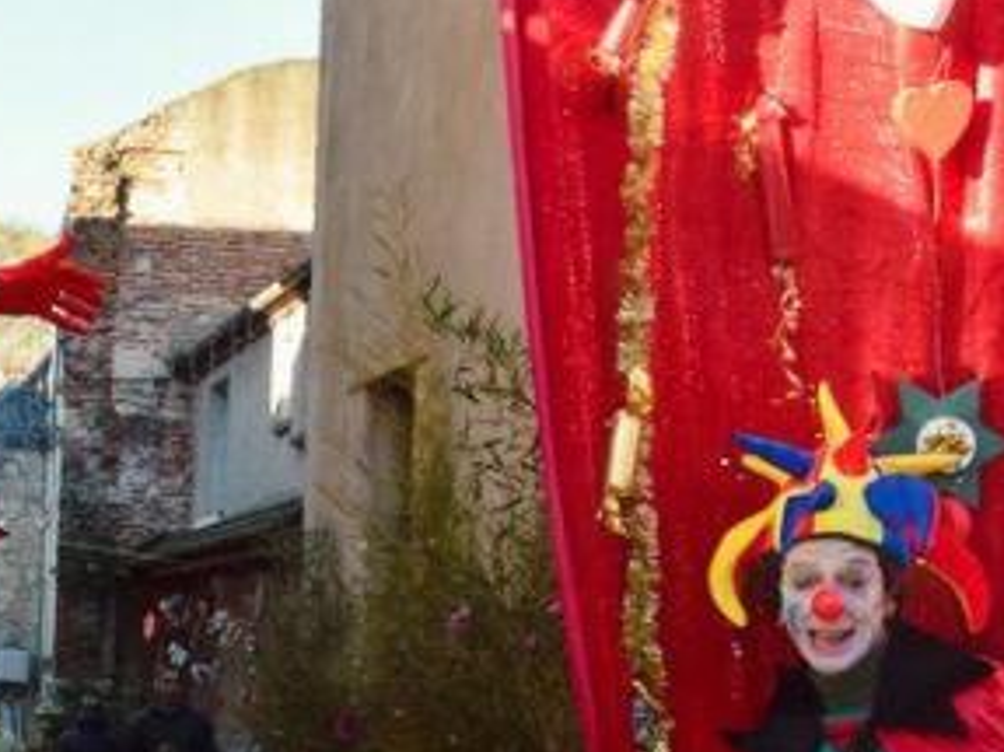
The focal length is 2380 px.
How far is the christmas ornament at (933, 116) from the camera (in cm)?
344.5
